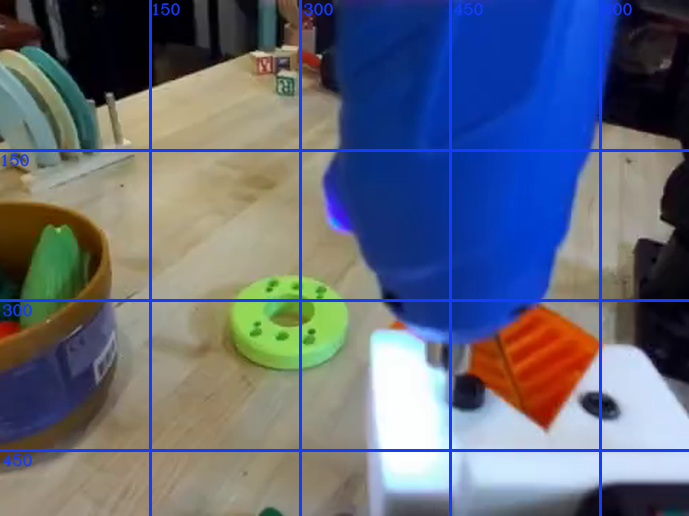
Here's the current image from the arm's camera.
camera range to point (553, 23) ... 9.0 centimeters.
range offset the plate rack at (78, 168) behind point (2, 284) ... 23.0 centimeters.
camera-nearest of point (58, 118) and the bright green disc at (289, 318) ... The bright green disc at (289, 318).
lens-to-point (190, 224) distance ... 50.7 centimeters.
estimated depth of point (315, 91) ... 86.1 centimeters.
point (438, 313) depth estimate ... 12.1 centimeters.
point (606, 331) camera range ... 43.6 centimeters.
